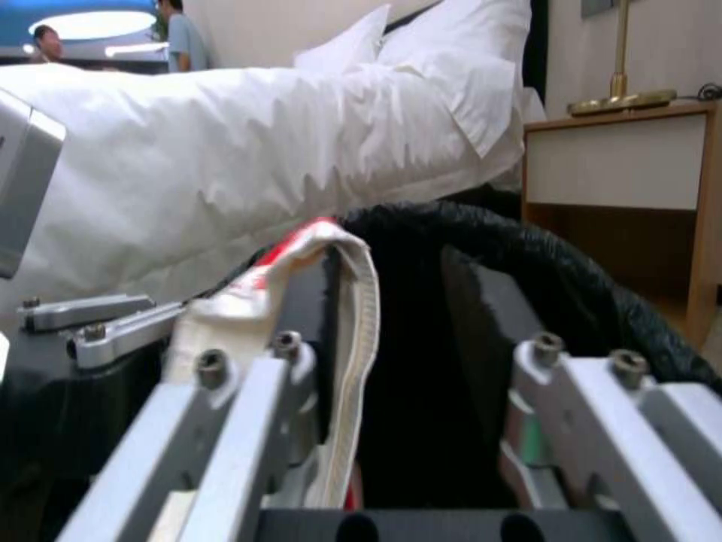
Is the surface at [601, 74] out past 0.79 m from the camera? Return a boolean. true
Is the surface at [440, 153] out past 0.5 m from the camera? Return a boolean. true
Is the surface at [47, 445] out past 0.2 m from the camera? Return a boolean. false
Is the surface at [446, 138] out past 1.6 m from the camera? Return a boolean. false
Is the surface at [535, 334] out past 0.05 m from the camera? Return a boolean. true
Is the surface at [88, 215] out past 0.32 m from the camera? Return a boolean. true
